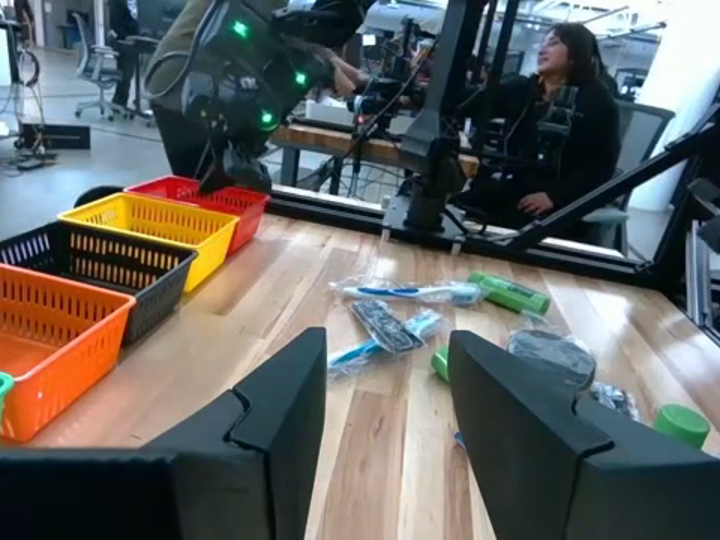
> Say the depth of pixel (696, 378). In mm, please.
508mm
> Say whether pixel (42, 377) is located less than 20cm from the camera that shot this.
no
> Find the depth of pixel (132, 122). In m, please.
4.704m
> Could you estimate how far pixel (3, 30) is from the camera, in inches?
149.0in
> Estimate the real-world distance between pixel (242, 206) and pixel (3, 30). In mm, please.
4505mm
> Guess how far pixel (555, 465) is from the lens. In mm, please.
64mm
